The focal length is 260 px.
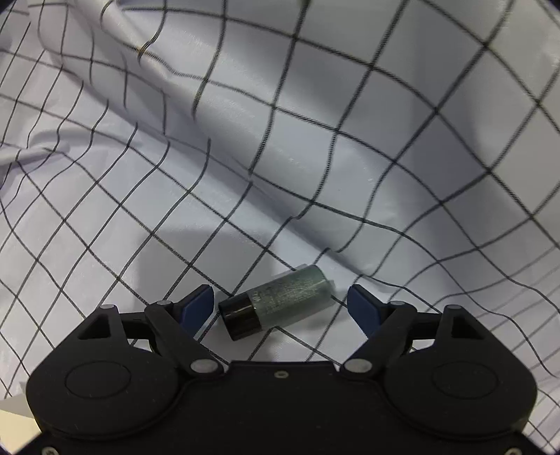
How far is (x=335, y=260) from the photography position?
17.5cm

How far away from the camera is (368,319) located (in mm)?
114

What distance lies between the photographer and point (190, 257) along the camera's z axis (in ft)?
0.509

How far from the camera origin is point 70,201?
0.141 meters

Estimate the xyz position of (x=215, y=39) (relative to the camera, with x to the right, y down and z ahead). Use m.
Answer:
(-0.032, -0.091, 0.099)

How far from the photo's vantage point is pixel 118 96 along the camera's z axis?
0.149m

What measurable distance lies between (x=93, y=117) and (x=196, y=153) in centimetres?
10.1

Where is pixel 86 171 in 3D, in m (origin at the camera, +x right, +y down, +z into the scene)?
(-0.145, -0.042, 0.150)

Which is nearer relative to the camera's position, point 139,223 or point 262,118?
point 262,118

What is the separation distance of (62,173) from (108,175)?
1.74 inches

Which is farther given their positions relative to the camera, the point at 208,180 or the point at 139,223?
the point at 208,180

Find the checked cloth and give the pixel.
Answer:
[315,147]

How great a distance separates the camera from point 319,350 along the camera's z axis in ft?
0.520

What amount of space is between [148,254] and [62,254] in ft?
0.222

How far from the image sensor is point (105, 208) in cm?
14.8

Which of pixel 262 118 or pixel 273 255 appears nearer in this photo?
pixel 262 118

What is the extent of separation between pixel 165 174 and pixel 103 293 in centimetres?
9.1

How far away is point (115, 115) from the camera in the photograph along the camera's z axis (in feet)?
0.538

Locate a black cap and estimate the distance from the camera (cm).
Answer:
[239, 316], 13.9 cm
